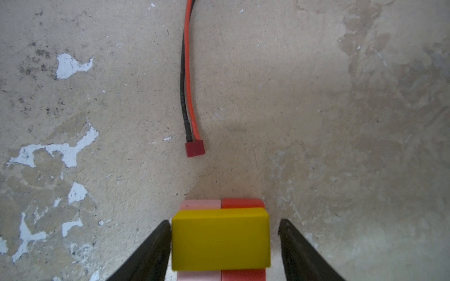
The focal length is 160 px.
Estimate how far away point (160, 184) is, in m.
0.123
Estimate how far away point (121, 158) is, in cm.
12.5
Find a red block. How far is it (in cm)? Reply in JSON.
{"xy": [230, 203], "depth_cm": 11.2}
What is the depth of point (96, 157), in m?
0.125
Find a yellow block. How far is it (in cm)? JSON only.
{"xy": [221, 239], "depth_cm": 9.3}
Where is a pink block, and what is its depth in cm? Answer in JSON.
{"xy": [188, 204], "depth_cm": 11.6}
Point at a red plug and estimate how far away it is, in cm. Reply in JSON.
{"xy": [194, 146], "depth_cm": 11.9}
